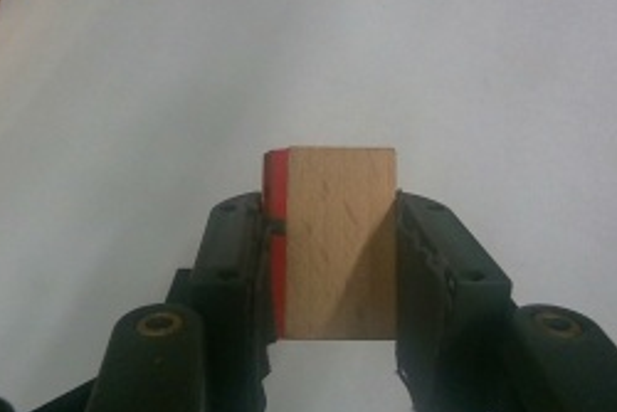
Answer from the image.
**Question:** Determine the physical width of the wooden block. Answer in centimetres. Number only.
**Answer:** 1.7

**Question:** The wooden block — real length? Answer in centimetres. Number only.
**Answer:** 3.1

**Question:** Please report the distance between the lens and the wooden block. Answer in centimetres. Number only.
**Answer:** 8.7

